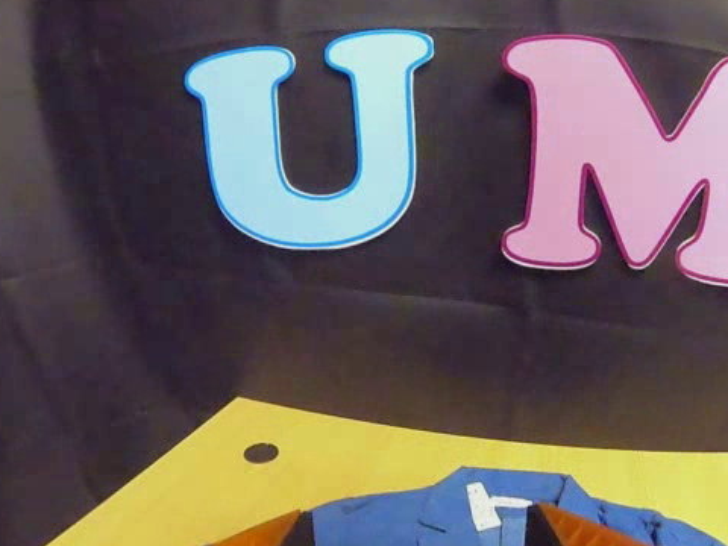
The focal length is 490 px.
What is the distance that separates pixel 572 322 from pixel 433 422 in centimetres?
26.6

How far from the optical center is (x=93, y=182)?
27.54 inches

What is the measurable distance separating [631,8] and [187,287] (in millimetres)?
721

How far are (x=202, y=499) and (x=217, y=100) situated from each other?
582mm

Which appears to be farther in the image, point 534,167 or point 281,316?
point 281,316

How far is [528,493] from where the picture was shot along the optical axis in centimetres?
51.0

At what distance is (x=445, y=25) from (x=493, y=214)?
0.817ft

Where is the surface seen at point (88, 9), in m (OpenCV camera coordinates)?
(-0.459, -0.492, 0.584)

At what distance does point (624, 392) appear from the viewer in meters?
0.547

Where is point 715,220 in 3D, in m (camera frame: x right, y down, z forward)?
(0.371, -0.072, 0.417)

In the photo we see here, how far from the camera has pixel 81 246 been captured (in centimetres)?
74.8

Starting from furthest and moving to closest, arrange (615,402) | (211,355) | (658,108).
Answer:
(211,355) → (615,402) → (658,108)

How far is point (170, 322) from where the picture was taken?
2.496 ft

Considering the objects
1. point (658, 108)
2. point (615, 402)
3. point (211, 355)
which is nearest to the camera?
point (658, 108)

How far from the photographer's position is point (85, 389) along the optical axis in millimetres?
764

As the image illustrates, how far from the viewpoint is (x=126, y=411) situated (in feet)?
2.647

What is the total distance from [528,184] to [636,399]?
352 millimetres

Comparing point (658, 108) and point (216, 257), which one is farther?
point (216, 257)

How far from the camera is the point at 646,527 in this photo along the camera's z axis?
0.423 m

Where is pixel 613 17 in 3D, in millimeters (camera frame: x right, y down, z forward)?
(243, -305, 384)

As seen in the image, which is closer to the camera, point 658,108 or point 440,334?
point 658,108

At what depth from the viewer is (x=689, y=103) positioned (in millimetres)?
389

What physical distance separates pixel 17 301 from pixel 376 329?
2.068ft
